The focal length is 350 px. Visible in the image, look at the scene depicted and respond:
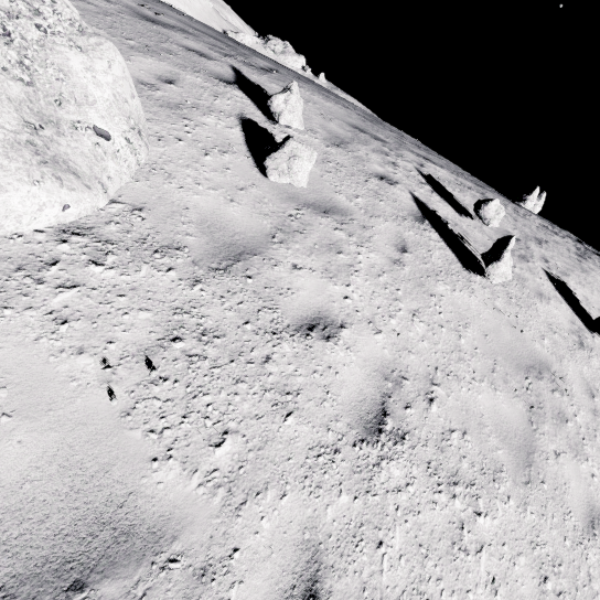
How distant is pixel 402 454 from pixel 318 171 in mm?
4216

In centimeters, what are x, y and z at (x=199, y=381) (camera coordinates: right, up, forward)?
(-78, -63, 281)

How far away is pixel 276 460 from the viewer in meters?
2.74

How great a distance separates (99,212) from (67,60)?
153 centimetres

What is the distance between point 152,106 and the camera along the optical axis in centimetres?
455

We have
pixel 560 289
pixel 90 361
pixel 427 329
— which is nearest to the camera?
pixel 90 361

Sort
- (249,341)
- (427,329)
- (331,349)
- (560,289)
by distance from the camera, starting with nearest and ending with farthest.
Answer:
(249,341) < (331,349) < (427,329) < (560,289)

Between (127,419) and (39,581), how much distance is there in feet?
2.83

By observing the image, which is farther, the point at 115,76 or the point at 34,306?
the point at 115,76

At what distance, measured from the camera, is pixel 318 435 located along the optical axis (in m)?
3.01

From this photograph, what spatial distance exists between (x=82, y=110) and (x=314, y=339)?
122 inches

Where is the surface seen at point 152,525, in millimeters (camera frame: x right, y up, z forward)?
(-883, -1363, 2199)

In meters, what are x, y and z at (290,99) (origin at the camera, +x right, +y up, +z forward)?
(-0.13, 3.11, 5.49)

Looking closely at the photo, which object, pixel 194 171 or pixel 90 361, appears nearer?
pixel 90 361

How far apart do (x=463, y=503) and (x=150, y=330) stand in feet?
10.7

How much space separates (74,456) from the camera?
2.22m

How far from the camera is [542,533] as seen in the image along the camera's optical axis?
11.6 feet

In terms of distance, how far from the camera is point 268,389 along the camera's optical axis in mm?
3035

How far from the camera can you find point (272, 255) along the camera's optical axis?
13.0ft

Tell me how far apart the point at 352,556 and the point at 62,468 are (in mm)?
2047

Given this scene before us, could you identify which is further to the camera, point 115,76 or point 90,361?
point 115,76

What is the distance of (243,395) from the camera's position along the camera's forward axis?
9.54 ft

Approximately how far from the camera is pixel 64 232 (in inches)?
119
